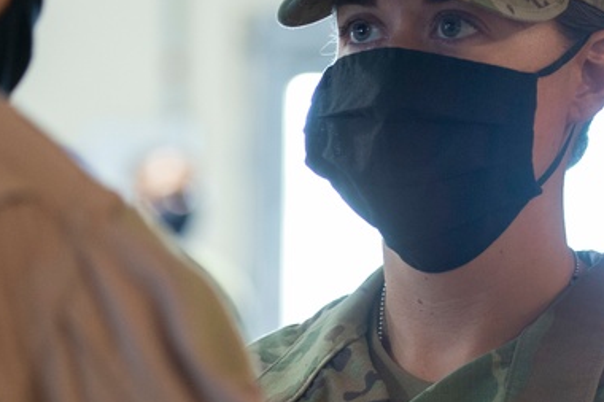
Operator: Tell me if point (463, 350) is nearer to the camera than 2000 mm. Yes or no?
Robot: Yes
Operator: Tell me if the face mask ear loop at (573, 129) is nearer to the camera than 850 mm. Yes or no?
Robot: No
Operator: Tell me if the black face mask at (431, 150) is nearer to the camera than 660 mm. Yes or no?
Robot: No
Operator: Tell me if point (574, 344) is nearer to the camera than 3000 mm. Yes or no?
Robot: Yes
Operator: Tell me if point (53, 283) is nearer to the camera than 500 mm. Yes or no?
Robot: No
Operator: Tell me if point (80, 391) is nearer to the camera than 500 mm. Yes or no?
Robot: No
